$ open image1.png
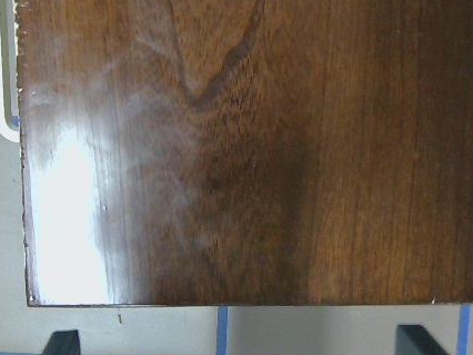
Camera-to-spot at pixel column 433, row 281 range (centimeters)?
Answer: 30.6 centimetres.
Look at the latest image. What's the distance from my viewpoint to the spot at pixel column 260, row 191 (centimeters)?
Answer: 29.2 centimetres.
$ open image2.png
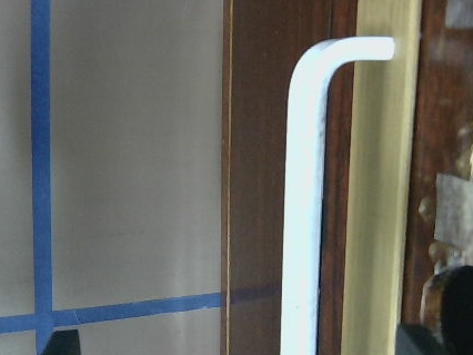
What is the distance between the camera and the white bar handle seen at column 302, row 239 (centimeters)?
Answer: 17.4 centimetres.
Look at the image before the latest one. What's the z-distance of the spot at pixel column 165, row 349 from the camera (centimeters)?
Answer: 52.4 centimetres.
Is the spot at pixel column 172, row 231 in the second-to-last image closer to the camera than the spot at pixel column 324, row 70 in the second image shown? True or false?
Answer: False.
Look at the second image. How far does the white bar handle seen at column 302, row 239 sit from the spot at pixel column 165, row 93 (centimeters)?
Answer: 16.1 centimetres.
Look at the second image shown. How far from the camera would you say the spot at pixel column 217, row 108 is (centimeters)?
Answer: 31.8 centimetres.
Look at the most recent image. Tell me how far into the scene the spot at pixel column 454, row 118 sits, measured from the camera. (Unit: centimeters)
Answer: 15.1 centimetres.
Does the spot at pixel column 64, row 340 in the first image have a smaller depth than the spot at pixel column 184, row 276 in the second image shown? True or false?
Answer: True.
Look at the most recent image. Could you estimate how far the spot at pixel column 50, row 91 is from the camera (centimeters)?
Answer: 27.7 centimetres.
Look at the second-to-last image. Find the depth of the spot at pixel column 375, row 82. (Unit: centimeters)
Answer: 28.8 centimetres.
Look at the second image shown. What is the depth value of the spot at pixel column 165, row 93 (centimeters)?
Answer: 30.3 centimetres.
